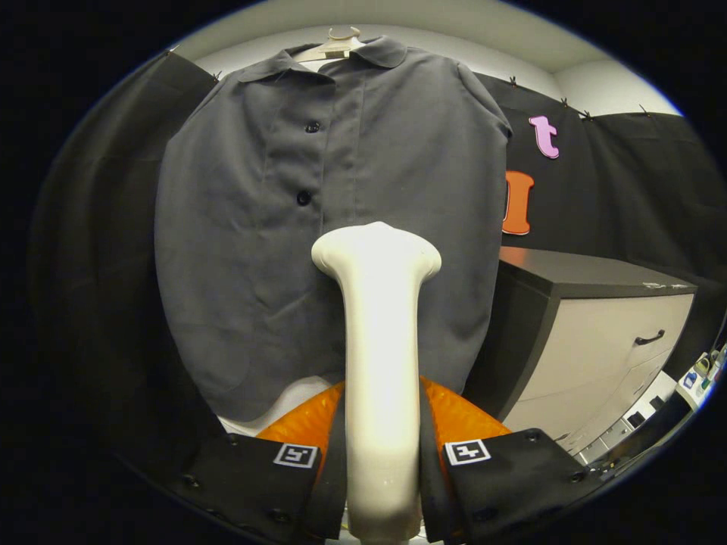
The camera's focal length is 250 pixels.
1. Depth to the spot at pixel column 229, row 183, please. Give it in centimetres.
Roughly 22.9 cm.
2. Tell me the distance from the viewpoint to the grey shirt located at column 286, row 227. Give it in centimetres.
Roughly 23.6 cm.
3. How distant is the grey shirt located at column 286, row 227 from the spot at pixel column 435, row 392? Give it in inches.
Roughly 8.2 in.
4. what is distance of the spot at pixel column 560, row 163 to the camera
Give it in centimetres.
Roughly 85.3 cm.
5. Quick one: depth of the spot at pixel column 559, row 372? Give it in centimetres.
Roughly 19.2 cm.
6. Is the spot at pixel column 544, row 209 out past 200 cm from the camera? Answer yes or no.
No.
